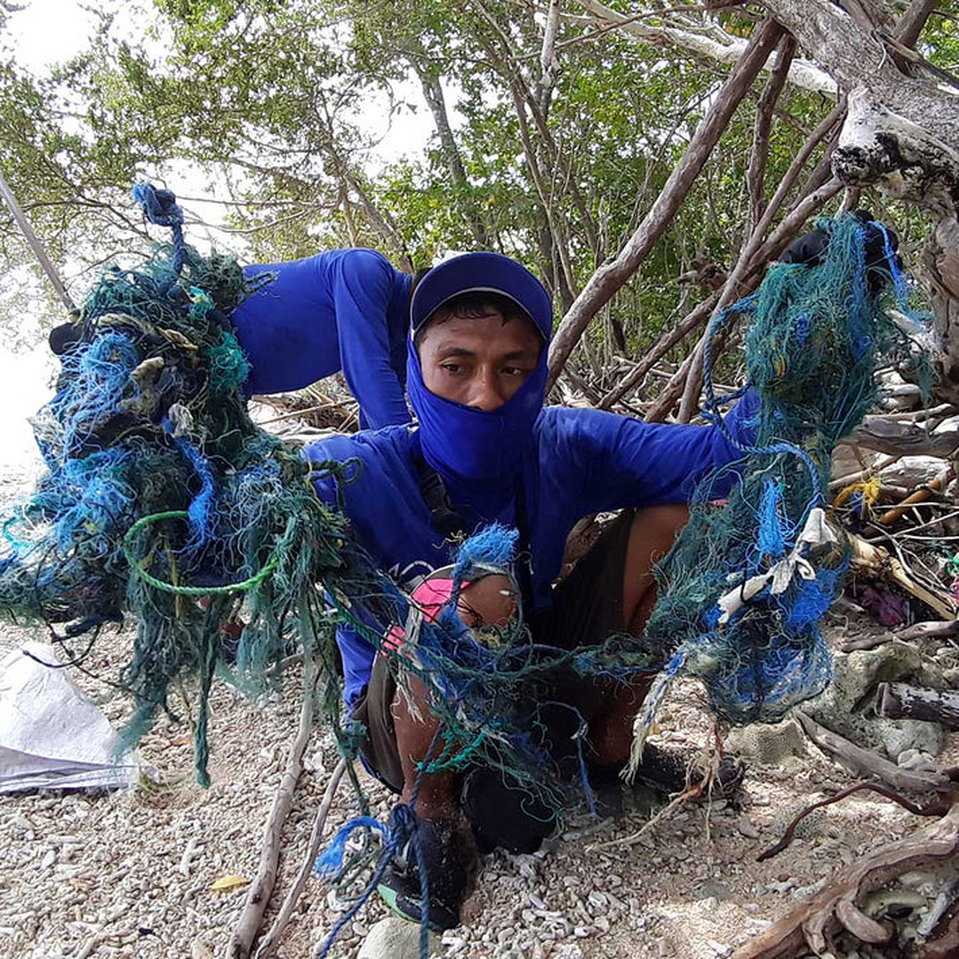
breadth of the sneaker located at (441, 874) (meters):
0.1
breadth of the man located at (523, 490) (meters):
0.5
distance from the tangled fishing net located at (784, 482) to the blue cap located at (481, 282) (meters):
0.5
